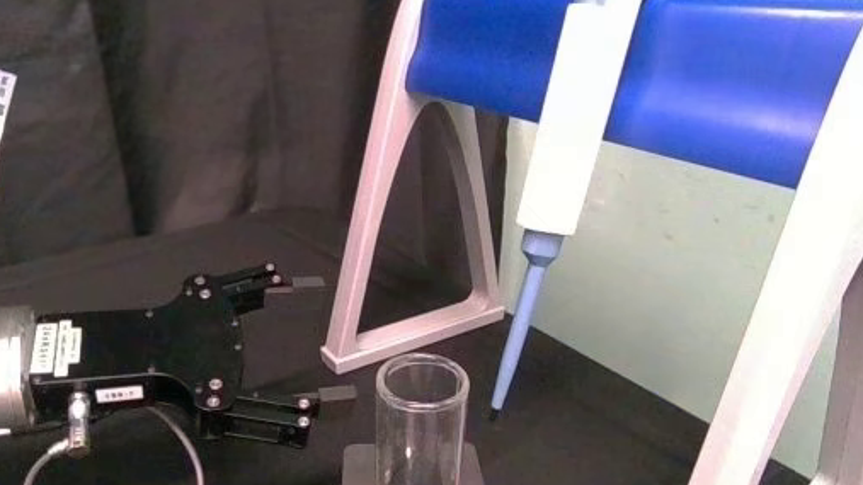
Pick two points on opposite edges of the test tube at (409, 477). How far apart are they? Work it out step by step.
Actual size ≈ 1.7 cm
Endpoints: (379, 477), (459, 477)
Size in pixels = 459 - 379 = 80 px
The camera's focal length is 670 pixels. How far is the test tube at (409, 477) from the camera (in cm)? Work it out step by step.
Distance = focal length · actual size / size in pixels = 670 · 1.7 / 80 = 14.2 cm
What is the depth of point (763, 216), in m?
0.66
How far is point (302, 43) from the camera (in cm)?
75.0
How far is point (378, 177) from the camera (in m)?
0.46
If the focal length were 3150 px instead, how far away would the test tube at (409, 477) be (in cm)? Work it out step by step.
Distance = focal length · actual size / size in pixels = 3150 · 1.7 / 80 = 66.9 cm
